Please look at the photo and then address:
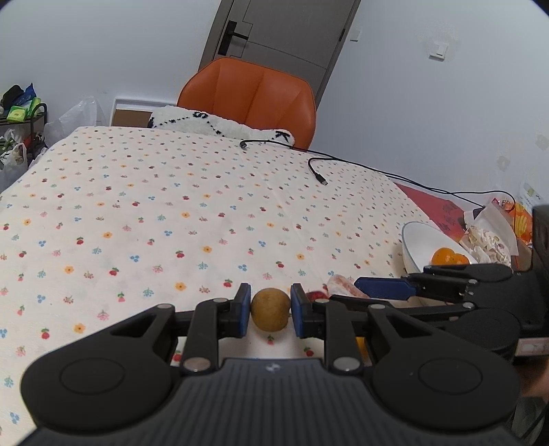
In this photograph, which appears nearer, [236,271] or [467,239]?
[236,271]

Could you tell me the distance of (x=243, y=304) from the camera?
0.118m

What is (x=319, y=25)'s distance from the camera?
129.7cm

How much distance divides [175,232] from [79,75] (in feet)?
5.397

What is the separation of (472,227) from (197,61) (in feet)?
5.231

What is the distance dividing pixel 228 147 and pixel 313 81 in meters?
1.513

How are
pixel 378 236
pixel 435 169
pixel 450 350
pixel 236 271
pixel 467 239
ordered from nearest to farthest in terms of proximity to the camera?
pixel 450 350
pixel 236 271
pixel 378 236
pixel 467 239
pixel 435 169

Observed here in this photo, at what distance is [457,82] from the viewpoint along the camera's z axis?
2.475 ft

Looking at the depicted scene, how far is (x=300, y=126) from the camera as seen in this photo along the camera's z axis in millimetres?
798

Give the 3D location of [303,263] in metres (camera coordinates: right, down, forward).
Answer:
(0.029, 0.032, 0.241)

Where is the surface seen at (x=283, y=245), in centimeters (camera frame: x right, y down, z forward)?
(1.1, 1.6, 25.2)

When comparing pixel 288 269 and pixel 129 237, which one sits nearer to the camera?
pixel 129 237

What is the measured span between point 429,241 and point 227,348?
32.9 centimetres

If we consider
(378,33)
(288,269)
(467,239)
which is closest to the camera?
(288,269)

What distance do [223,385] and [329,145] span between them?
169.4 centimetres

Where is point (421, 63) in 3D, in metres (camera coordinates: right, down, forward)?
(0.736, -0.820, 0.909)

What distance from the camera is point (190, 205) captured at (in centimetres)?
25.6

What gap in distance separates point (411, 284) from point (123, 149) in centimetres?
38.4

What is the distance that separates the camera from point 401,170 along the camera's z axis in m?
1.093

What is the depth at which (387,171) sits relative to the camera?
1.168 metres

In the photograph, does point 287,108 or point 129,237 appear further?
point 287,108

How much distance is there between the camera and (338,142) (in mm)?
1509

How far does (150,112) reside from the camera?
1.271 meters
